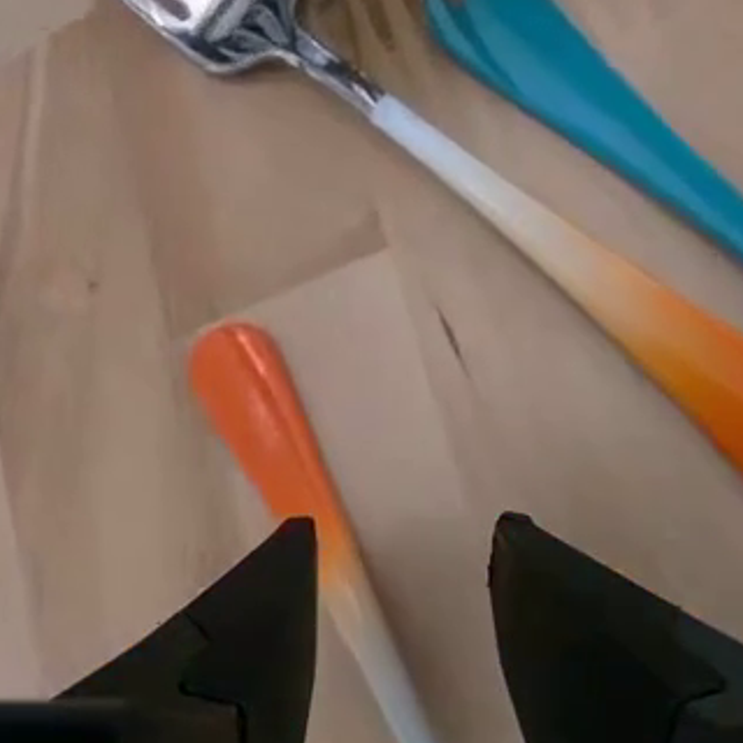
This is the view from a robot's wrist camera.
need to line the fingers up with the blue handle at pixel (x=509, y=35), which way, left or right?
Right.

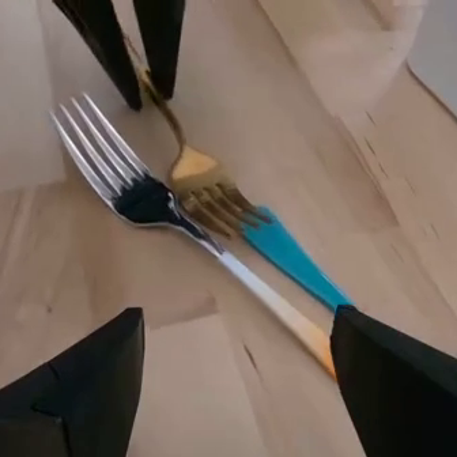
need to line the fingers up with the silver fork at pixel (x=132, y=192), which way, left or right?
Left.

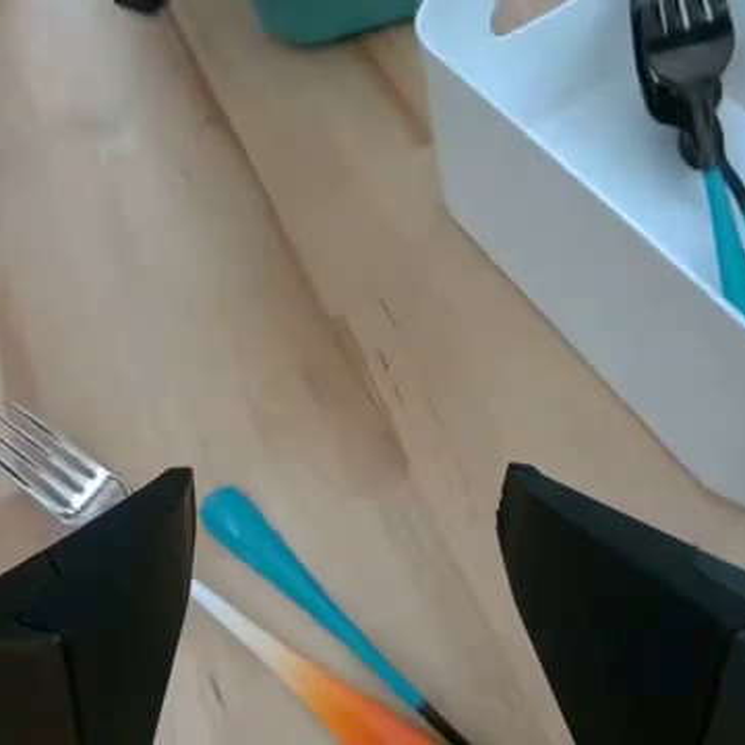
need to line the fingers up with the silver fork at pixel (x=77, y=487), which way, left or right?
Left.

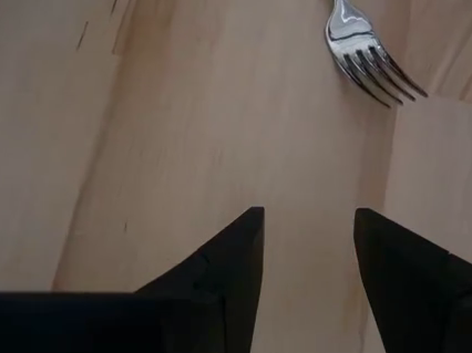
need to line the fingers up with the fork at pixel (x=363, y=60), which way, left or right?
Right.

